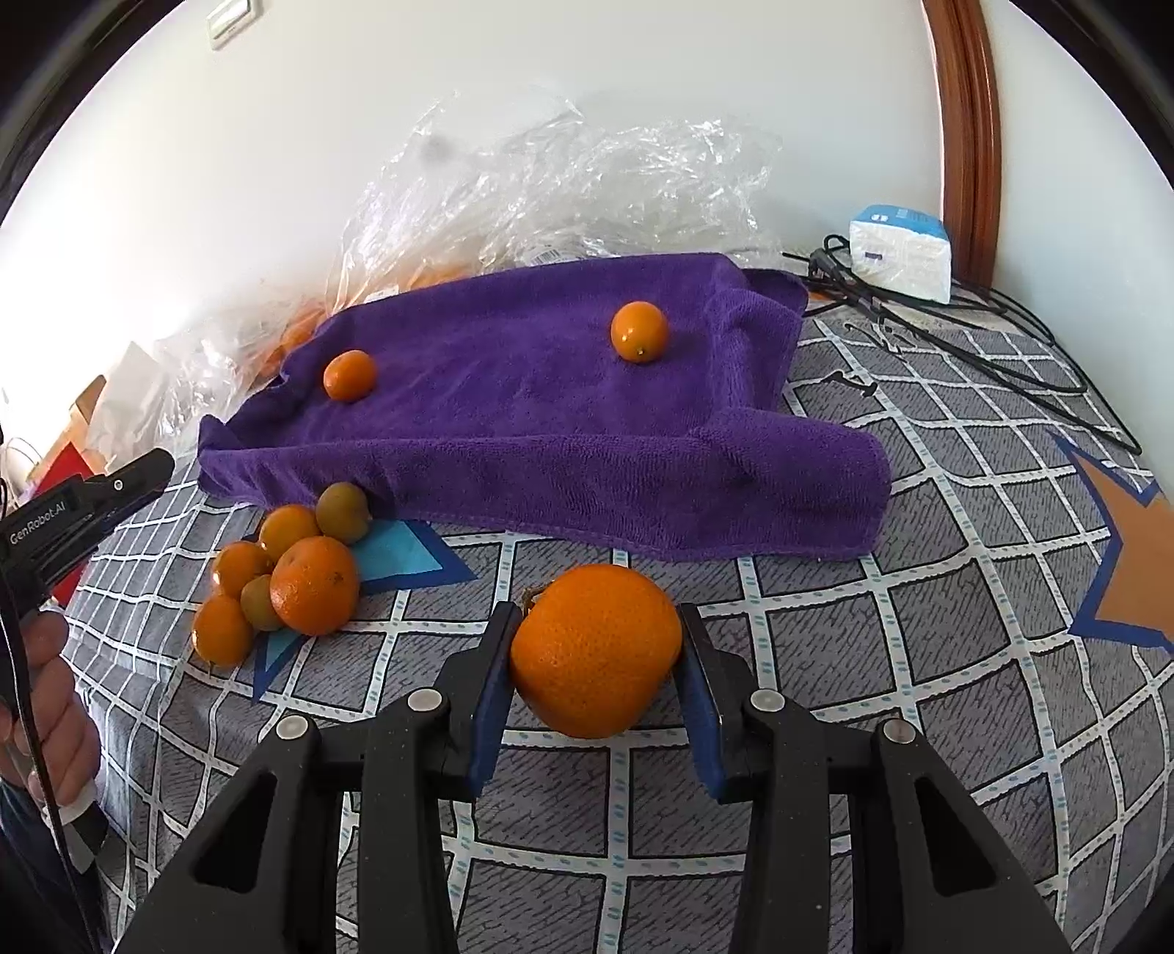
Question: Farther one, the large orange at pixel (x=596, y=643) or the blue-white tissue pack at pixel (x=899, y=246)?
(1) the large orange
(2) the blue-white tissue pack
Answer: 2

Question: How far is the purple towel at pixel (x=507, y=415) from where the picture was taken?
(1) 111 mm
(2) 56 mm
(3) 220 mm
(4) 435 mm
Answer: 3

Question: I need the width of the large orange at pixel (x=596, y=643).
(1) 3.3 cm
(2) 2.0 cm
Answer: 1

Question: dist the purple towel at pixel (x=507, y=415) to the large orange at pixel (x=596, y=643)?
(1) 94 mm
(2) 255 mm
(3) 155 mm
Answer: 3

